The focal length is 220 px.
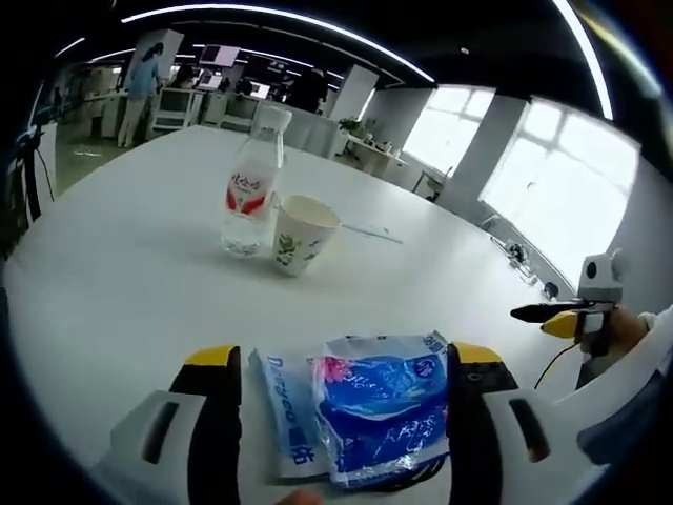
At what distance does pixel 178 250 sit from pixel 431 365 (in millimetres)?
306

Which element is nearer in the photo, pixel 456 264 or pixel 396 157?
pixel 456 264

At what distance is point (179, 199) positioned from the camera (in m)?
0.28

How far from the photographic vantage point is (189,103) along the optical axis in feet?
5.23

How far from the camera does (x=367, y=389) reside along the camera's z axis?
144 mm

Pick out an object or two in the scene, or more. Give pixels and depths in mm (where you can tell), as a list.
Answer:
- clear water bottle (249, 179)
- paper cup (300, 234): 228 mm
- white worktop (126, 274)
- thin white strip (370, 233): 468 mm
- blue plastic packet (368, 416): 108 mm

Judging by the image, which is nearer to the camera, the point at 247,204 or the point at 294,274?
the point at 247,204

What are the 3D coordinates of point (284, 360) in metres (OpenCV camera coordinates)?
(-0.050, 0.091, 0.162)

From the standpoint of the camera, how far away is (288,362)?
16.3cm

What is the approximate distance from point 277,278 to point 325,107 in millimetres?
5948

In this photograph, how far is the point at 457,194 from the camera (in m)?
2.65

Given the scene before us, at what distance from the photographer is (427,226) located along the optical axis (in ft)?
2.34

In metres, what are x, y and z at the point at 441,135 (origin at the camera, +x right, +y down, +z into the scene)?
(1.638, -1.948, 3.144)

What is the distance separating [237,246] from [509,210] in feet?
8.92

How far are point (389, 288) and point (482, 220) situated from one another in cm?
255.2

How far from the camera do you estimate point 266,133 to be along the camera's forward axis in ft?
0.60

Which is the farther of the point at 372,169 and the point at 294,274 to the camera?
the point at 372,169

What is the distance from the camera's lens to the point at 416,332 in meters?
0.27
